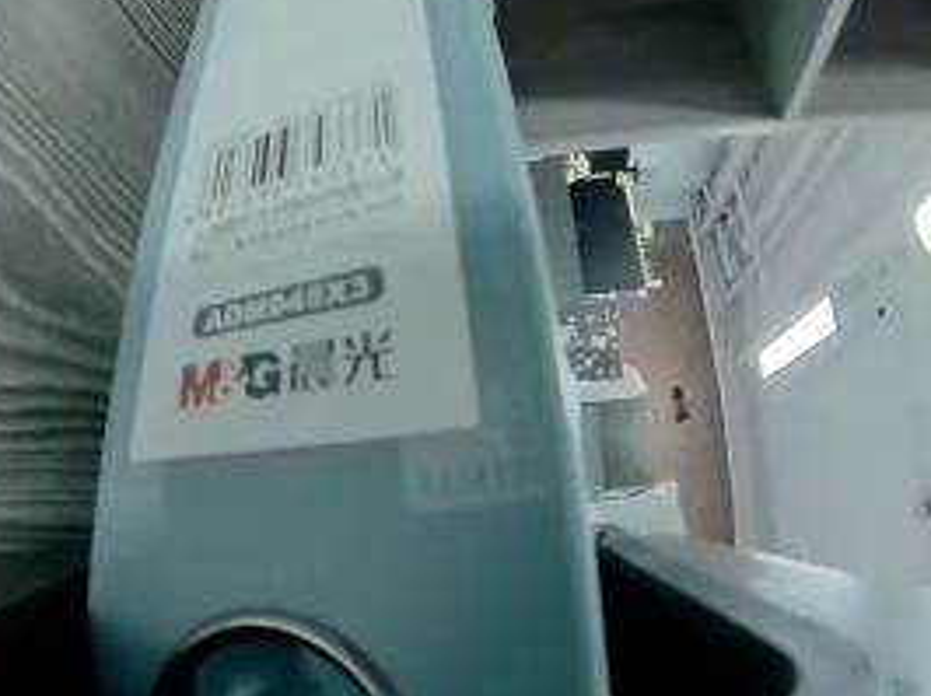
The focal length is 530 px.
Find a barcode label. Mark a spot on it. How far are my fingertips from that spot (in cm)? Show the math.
Where the fingertips would meet: at (430, 532), depth ≈ 11.0 cm
Barcode label: at (355, 124), depth ≈ 9.7 cm
Ahead = object depth - fingertip depth = 9.7 - 11.0 = -1.3 cm
Right of the fingertips ≈ -1.5 cm
Down from the fingertips ≈ -8.5 cm
Straight-line distance = √(ahead² + right² + down²) = √((-1.3)² + (-1.5)² + (-8.5)²) = 8.7 cm
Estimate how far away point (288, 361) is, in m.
0.08
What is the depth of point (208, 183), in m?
0.10
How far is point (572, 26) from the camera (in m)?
0.37
